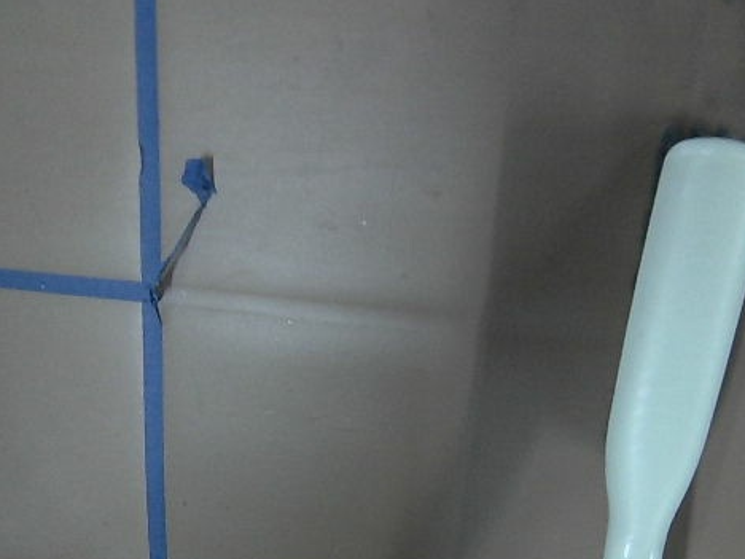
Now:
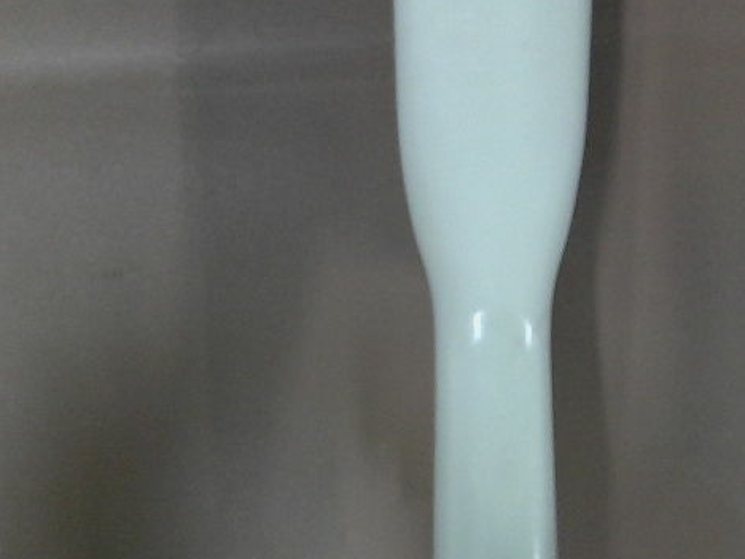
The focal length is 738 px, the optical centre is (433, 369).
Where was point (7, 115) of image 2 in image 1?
[378, 331]
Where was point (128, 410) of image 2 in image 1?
[415, 494]
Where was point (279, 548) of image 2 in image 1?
out of view
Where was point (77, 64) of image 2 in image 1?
[422, 310]
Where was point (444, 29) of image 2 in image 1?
[644, 404]
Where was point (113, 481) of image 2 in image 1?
[400, 529]
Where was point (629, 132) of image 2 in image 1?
[738, 396]
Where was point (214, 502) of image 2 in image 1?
[453, 549]
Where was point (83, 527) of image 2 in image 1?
[379, 549]
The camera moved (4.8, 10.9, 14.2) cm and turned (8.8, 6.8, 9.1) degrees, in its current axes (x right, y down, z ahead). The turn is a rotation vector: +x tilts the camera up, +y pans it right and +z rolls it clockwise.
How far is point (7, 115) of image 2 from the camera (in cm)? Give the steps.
In image 1: (378, 331)
Lens distortion: small
With the camera's turn undone = (378, 331) rotated by (-8.8, -6.8, -9.1) degrees = (292, 461)
Shift in y = 461 - 115 = 346 px
Pixels from centre = 461 - 369 = 92 px
Depth = (focal length × move down - pixels from centre × move ahead) / shift = (738 × 10.9 - 92 × 14.2) / 346 = (8044.2 - 1306.4) / 346 = 6737.8 / 346 = 19.5 cm
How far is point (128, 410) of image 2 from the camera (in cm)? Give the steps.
In image 1: (415, 494)
Lens distortion: small
With the camera's turn undone = (415, 494) rotated by (-8.8, -6.8, -9.1) degrees = (355, 624)
Shift in x = 355 - 128 = 227 px
Pixels from centre = 355 - 433 = -78 px
Depth = (focal length × move right - pixels from centre × move ahead) / shift = (738 × 4.8 - (-78) × 14.2) / 227 = (3542.4 - (-1107.6)) / 227 = 4650 / 227 = 20.5 cm
